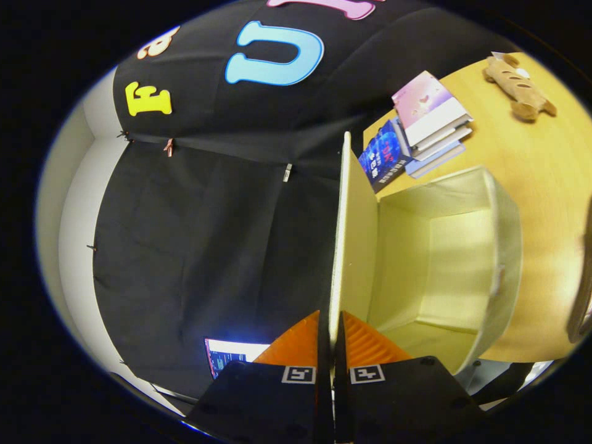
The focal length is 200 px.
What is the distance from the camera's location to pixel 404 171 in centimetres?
49.4

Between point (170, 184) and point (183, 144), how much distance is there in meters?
0.257

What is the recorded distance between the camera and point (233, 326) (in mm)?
812

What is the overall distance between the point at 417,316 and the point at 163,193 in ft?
3.760

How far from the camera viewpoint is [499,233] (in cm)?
12.3

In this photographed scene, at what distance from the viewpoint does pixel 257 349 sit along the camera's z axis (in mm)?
717

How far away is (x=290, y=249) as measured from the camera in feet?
3.134

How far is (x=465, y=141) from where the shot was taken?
29.9 centimetres

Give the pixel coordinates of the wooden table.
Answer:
(543, 160)

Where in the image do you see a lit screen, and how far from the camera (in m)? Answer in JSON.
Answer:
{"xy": [228, 355], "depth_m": 0.664}

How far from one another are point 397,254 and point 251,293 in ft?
2.427

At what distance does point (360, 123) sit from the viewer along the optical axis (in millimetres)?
730

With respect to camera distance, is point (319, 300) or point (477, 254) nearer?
point (477, 254)

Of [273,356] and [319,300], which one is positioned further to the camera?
[319,300]

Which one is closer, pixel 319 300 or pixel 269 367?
pixel 269 367

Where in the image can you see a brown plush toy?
(519, 87)

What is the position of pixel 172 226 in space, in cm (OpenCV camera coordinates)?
(-60.2, 1.7, 84.5)

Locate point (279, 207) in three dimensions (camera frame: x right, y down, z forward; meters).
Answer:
(-0.084, -0.081, 0.985)

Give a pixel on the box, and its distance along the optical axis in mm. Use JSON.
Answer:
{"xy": [497, 246], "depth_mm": 119}

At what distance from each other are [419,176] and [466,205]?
0.207 meters

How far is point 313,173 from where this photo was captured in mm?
1031
